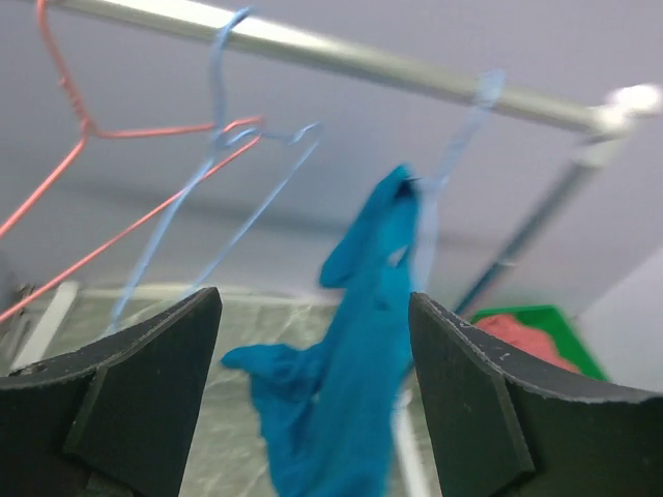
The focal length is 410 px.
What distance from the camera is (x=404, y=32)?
0.470 meters

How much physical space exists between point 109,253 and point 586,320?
1053mm

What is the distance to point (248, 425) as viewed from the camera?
24.25 inches

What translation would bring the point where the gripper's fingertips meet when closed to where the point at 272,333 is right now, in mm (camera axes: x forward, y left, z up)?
(588, 98, -133)

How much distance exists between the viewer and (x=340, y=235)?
27.79 inches

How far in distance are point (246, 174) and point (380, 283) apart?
29.5 centimetres

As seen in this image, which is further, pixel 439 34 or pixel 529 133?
pixel 529 133

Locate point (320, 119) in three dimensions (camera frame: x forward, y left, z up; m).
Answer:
(0.540, 0.013, 0.175)

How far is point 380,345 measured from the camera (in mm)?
352

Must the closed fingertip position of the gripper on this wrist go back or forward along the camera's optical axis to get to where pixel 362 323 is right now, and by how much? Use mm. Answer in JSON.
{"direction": "forward", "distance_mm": 279}

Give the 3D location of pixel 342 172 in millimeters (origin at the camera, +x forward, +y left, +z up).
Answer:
(609, -18, 118)

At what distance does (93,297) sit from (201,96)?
0.415m

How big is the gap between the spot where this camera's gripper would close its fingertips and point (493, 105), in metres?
0.225

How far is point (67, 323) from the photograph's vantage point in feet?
2.130

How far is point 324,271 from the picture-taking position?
2.328ft

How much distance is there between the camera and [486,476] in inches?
3.02

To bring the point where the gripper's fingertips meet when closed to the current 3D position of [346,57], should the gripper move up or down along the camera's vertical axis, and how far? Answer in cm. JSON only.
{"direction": "up", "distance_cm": 14.2}

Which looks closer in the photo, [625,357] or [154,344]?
[154,344]

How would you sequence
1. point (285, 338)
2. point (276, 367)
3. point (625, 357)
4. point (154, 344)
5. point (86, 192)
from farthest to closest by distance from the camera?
point (625, 357) → point (285, 338) → point (276, 367) → point (86, 192) → point (154, 344)

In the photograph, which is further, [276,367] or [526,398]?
[276,367]

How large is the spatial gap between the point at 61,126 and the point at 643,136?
824 millimetres

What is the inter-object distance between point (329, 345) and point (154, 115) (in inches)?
16.16

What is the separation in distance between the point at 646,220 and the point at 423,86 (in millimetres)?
723

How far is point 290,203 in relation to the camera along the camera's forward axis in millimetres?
643

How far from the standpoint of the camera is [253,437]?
23.82 inches

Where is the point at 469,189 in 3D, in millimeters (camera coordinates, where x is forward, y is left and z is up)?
(659, -227, 100)

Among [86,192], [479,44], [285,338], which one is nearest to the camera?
[479,44]
